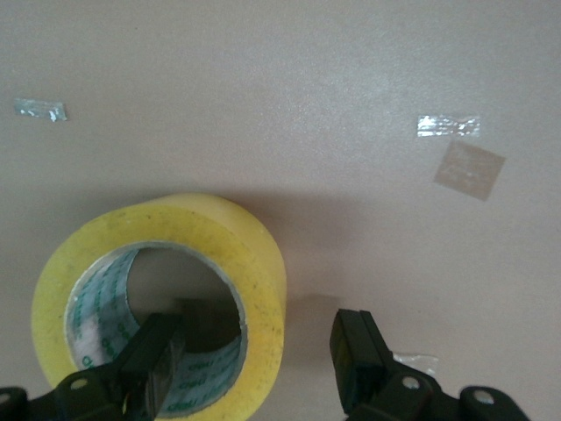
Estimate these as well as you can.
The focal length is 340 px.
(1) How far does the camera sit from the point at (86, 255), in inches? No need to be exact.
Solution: 5
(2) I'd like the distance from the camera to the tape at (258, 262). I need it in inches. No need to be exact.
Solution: 5
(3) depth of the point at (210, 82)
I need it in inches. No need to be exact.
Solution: 7
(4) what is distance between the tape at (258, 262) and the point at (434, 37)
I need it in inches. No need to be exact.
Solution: 5
